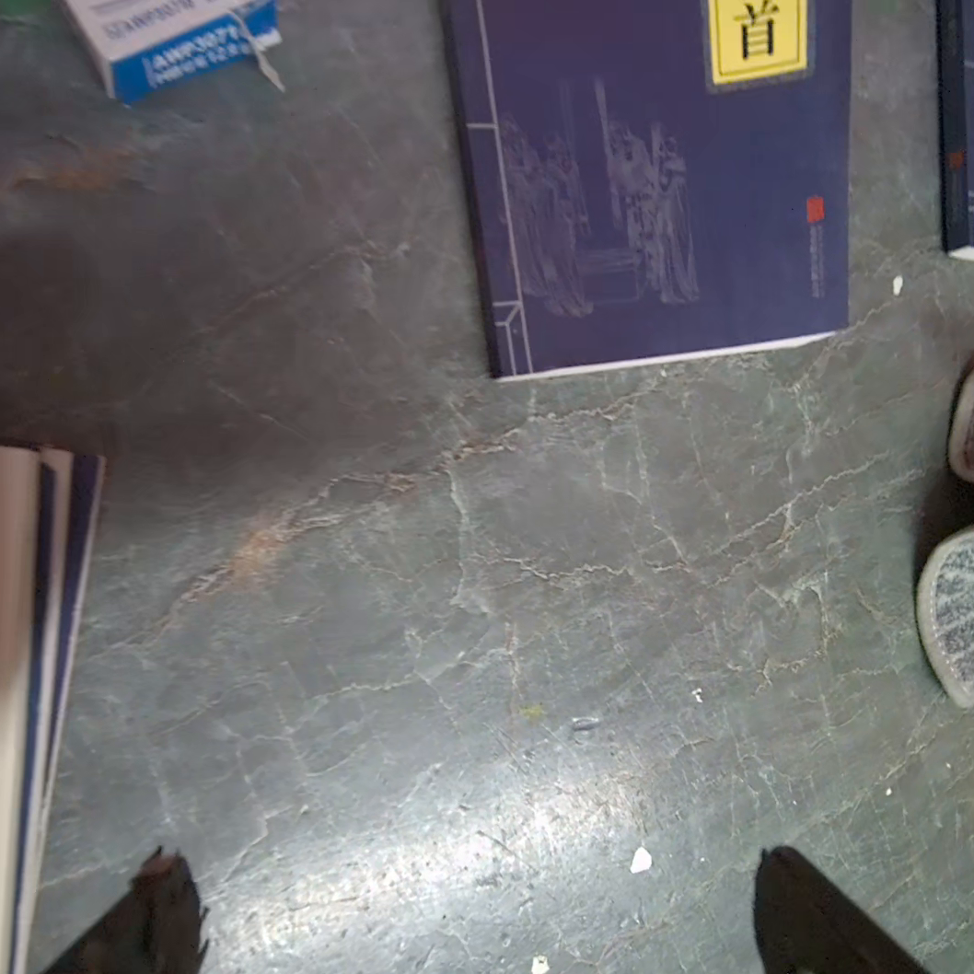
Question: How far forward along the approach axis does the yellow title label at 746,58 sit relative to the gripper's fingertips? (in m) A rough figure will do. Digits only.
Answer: 0.18

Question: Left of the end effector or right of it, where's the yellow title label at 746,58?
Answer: right

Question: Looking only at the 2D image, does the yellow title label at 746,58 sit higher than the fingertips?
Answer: yes

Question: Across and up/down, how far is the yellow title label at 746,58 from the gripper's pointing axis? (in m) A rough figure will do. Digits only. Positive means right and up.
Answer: (0.09, 0.13)

